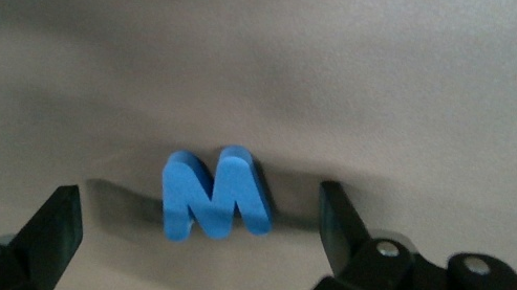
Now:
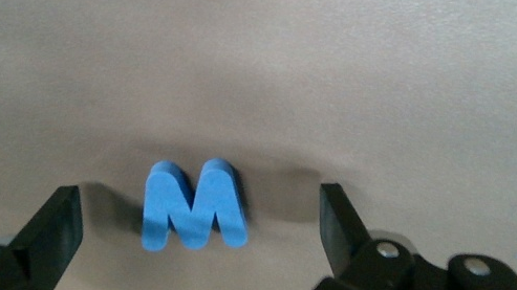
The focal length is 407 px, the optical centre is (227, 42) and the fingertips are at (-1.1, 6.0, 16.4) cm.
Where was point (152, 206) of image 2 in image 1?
[171, 197]
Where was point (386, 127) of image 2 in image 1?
[414, 101]
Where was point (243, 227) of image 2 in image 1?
[266, 216]
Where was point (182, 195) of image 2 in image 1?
[201, 185]
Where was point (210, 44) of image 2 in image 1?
[215, 27]
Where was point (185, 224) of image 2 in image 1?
[206, 214]
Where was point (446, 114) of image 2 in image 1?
[483, 83]
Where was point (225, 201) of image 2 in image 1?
[245, 190]
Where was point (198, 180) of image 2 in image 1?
[215, 169]
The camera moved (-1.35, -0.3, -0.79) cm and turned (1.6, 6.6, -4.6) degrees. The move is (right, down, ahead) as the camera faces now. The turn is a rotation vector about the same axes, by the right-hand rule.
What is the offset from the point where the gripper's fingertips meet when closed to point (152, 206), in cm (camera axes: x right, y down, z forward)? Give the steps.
Match in image 1: (171, 197)
Lens distortion: small
Without the rotation = (171, 197) rotated by (-1.6, -6.6, 4.6) degrees = (108, 207)
Disparity in x = 108 - 152 = -44 px
Pixels from centre = 108 - 227 = -119 px
Depth = (focal length × move right - pixels from centre × move ahead) / disparity = (407 × (-1.35) - (-119) × (-0.79)) / (-44) = (-549.45 - 94.01) / (-44) = -643.46 / (-44) = 14.6 cm
Right of the camera = (x - centre x) × depth / focal length = (152 - 227) × 14.6 / 407 = -2.7 cm
Down from the camera = (y - centre y) × depth / focal length = (206 - 42) × 14.6 / 407 = 5.9 cm
From the fingertips = (right, down, depth) - fingertips = (-2.7, 5.9, 14.6) - (-1.1, 6.0, 16.4) = (-1.6, -0.1, -1.8) cm
Between the fingers? yes
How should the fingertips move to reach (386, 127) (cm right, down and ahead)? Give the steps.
Match in image 1: (414, 101)
Lens distortion: small
Without the rotation = (414, 101) rotated by (-1.6, -6.6, 4.6) degrees = (355, 122)
Disparity in x = 355 - 386 = -31 px
Pixels from centre = 355 - 227 = 128 px
Depth = (focal length × move right - pixels from centre × move ahead) / disparity = (407 × (-1.35) - 128 × (-0.79)) / (-31) = (-549.45 - (-101.12)) / (-31) = -448.33 / (-31) = 14.5 cm
Right of the camera = (x - centre x) × depth / focal length = (386 - 227) × 14.5 / 407 = 5.7 cm
Down from the camera = (y - centre y) × depth / focal length = (127 - 42) × 14.5 / 407 = 3.0 cm
From the fingertips = (right, down, depth) - fingertips = (5.7, 3.0, 14.5) - (-1.1, 6.0, 16.4) = (6.8, -3.0, -1.9) cm
Between the fingers? no
